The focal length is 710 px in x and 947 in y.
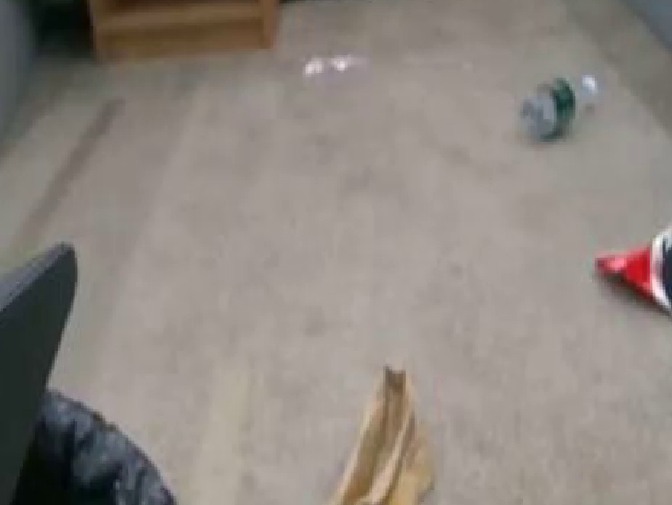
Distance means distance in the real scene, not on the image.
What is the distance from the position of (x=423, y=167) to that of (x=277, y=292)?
0.335 m

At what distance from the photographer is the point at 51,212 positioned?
42.34 inches

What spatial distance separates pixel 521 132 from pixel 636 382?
0.524 m

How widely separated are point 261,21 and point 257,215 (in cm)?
66.9

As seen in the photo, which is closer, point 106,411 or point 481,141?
point 106,411

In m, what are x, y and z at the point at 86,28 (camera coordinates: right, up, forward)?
(-0.659, 0.444, 1.845)

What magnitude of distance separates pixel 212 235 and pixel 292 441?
369 mm

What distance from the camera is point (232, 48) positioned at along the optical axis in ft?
5.319

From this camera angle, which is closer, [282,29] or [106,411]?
[106,411]

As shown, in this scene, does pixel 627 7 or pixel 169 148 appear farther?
pixel 627 7

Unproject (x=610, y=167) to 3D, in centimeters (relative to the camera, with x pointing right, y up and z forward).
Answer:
(40.1, 9.4, 105.9)

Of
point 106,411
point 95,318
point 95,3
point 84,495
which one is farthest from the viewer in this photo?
point 95,3

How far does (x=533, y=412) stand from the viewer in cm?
69.3

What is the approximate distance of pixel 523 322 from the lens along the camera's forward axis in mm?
797

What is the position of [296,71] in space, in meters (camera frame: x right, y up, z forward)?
(-0.083, 0.283, 1.480)

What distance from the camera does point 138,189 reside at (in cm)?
111.7

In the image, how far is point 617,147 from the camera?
43.55 inches

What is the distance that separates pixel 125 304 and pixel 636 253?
60.4cm

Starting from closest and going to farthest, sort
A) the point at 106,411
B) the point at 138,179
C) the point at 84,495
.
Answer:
the point at 84,495 < the point at 106,411 < the point at 138,179

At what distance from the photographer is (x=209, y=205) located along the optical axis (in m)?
1.059

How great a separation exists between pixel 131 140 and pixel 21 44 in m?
0.388

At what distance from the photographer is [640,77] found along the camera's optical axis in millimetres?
1309

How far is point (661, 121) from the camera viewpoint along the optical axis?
1.166 metres
